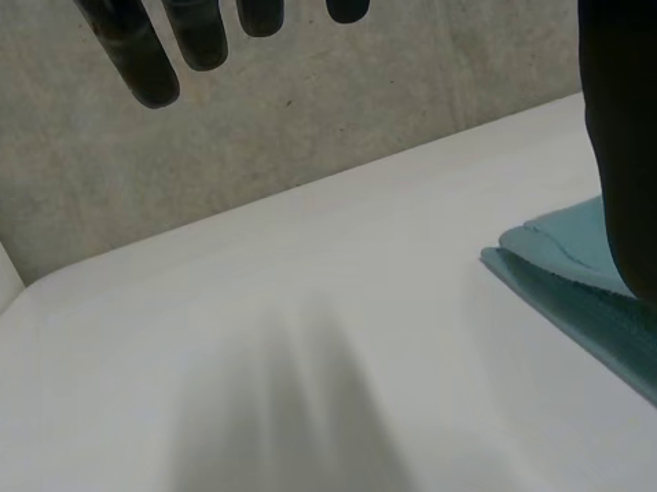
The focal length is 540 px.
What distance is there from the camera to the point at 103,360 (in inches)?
15.75

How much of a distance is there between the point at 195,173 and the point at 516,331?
0.474 m

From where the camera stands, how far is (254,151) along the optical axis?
660 mm

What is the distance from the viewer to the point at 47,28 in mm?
582

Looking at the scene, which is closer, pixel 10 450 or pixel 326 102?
pixel 10 450

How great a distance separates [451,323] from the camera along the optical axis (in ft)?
1.011

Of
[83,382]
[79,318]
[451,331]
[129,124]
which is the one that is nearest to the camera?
[451,331]

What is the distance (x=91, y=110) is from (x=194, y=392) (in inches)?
16.46

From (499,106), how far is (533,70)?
66 millimetres

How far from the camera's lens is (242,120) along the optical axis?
0.646 meters

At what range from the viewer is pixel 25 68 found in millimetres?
591

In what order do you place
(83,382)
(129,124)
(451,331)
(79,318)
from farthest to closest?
(129,124), (79,318), (83,382), (451,331)

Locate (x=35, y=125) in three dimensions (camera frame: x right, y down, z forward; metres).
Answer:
(-0.323, -0.134, 0.611)

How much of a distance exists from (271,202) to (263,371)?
34.9 centimetres

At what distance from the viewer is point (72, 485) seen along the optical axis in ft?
0.933

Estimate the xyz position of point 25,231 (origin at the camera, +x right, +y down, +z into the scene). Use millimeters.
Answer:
(-349, -17, 645)

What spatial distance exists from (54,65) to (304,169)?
29.7 centimetres

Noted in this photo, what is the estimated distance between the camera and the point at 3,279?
1.980 feet

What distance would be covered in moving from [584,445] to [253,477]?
5.64 inches

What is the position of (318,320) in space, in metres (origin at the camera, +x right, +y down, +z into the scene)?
(-0.006, 0.049, 0.358)

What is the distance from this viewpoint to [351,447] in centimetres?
24.9

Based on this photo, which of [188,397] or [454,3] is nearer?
[188,397]

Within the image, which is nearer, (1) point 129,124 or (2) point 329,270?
(2) point 329,270
